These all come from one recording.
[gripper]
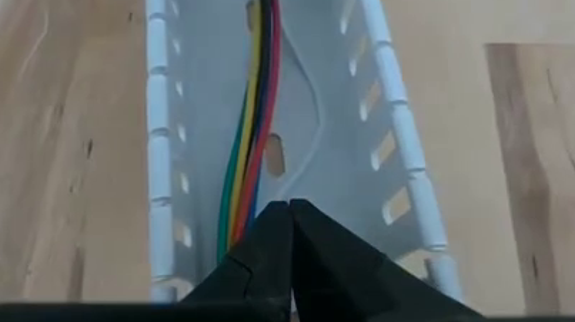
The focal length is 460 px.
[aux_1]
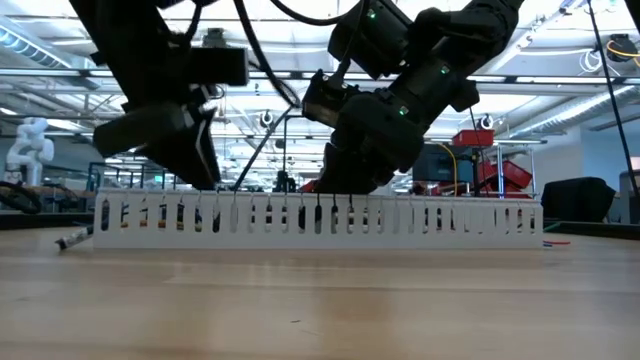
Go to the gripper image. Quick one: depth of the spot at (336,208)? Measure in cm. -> The camera sees the spot at (336,208) at a depth of 12.7 cm.
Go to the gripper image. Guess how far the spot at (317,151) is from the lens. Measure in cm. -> The distance from the camera to the spot at (317,151) is 13.3 cm.
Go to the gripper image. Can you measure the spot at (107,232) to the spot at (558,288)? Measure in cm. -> Taking depth into account, the spot at (107,232) and the spot at (558,288) are 11.0 cm apart.
